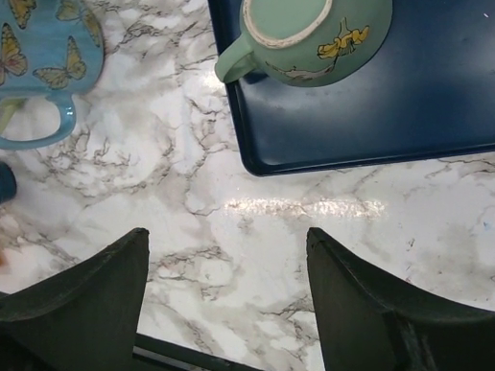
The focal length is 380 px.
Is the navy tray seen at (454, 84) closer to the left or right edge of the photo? right
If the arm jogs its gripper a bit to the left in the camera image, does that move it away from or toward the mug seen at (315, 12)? away from
